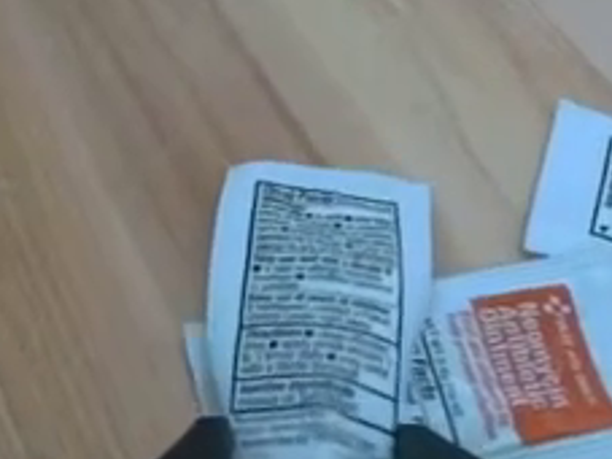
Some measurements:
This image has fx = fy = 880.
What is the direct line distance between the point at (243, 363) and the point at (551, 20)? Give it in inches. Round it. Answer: Around 3 in, point to point.
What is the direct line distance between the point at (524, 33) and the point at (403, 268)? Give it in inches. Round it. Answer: Around 2 in, point to point.
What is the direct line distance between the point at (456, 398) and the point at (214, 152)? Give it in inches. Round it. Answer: Around 2 in, point to point.
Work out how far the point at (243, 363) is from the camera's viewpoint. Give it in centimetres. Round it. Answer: Its depth is about 11 cm.
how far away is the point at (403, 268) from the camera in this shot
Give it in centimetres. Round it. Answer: Roughly 12 cm.
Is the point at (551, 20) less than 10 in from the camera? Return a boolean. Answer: true
